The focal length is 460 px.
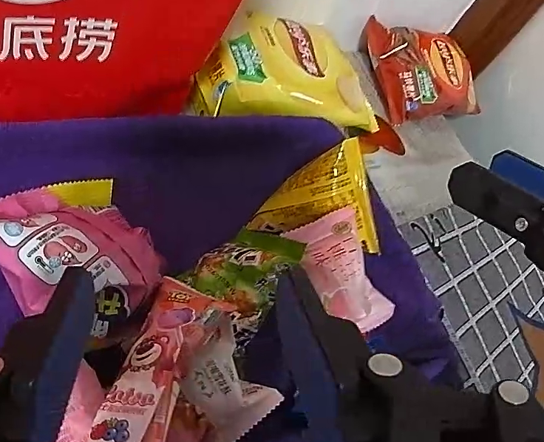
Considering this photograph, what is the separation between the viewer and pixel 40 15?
0.584 feet

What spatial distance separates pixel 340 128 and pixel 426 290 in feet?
0.553

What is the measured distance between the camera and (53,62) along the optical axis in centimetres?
20.7

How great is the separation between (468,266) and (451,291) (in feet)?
0.150

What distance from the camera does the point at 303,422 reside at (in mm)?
233

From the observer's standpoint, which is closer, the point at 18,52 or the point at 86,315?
the point at 86,315

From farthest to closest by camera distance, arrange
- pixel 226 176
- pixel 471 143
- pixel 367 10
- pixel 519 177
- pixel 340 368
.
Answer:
pixel 471 143, pixel 367 10, pixel 226 176, pixel 519 177, pixel 340 368

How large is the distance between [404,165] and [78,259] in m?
0.351

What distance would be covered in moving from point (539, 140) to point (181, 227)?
52.4 cm

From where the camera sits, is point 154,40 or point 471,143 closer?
point 154,40

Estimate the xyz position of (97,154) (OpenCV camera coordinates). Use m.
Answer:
(-0.105, -0.039, 0.257)

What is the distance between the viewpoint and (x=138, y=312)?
0.186 meters

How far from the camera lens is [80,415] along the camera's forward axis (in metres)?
0.147

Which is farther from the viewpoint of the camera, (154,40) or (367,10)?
(367,10)

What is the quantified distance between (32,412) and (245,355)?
16.8cm

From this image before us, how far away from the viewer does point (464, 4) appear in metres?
0.535

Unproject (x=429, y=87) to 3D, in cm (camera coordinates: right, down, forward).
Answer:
(18.5, -14.4, 48.1)

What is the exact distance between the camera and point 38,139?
0.748 feet

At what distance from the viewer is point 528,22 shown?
519 millimetres

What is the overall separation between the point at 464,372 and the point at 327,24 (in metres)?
0.368

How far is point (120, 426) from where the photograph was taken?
0.141 m

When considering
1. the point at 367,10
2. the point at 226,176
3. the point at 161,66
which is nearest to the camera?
the point at 161,66

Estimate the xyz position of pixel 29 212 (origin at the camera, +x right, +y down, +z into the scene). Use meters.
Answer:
(-0.100, -0.002, 0.170)
